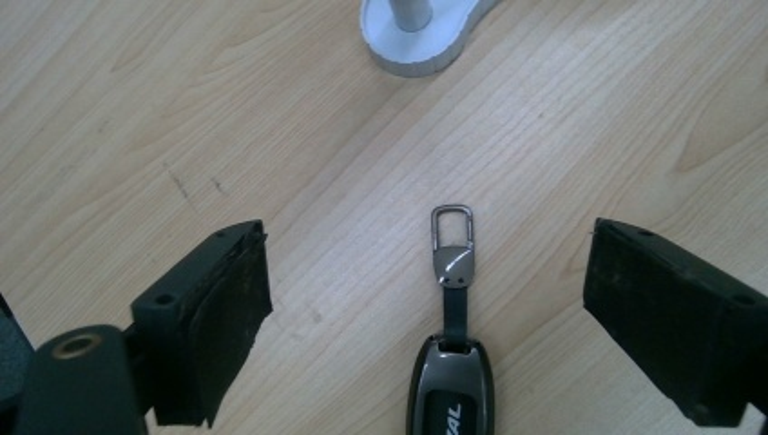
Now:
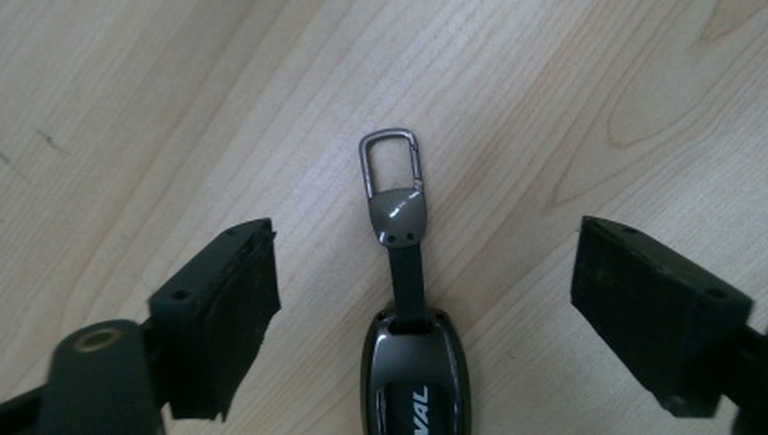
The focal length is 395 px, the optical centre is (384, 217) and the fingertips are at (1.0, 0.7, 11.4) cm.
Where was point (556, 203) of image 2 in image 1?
[571, 271]
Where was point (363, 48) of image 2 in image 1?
[441, 150]
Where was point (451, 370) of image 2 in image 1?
[481, 385]
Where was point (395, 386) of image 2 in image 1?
[435, 400]
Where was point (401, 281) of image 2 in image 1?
[450, 312]
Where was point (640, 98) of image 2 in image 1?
[633, 203]
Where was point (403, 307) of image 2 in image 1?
[449, 331]
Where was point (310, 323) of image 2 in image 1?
[375, 341]
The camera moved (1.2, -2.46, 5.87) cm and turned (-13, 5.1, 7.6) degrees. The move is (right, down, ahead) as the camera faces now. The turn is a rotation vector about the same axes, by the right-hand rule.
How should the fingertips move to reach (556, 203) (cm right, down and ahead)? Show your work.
In image 1: (571, 271)
Lens distortion: small
Without the rotation = (571, 271) rotated by (13, -5.1, -7.6) degrees = (529, 159)
Shift in y = 159 - 203 = -44 px
Pixels from centre = 159 - 217 = -58 px
Depth = (focal length * move down - pixels from centre * move ahead) / shift = (395 * (-2.46) - (-58) * 5.87) / (-44) = (-971.7 - (-340.46)) / (-44) = -631.24 / (-44) = 14.3 cm
Right of the camera = (x - centre x) * depth / focal length = (556 - 384) * 14.3 / 395 = 6.2 cm
Down from the camera = (y - centre y) * depth / focal length = (203 - 217) * 14.3 / 395 = -0.5 cm
Offset = (right, down, depth) - fingertips = (6.2, -0.5, 14.3) - (1.0, 0.7, 11.4) = (5.2, -1.2, 2.9) cm
Between the fingers? no
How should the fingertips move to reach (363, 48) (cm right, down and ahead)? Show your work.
In image 1: (441, 150)
Lens distortion: small
Without the rotation = (441, 150) rotated by (13, -5.1, -7.6) degrees = (392, 48)
Shift in x = 392 - 363 = 29 px
Pixels from centre = 392 - 384 = 8 px
Depth = (focal length * move right - pixels from centre * move ahead) / shift = (395 * 1.2 - 8 * 5.87) / 29 = (474 - 46.96) / 29 = 427.04 / 29 = 14.7 cm
Right of the camera = (x - centre x) * depth / focal length = (363 - 384) * 14.7 / 395 = -0.8 cm
Down from the camera = (y - centre y) * depth / focal length = (48 - 217) * 14.7 / 395 = -6.3 cm
Offset = (right, down, depth) - fingertips = (-0.8, -6.3, 14.7) - (1.0, 0.7, 11.4) = (-1.8, -7.0, 3.3) cm
Between the fingers? no
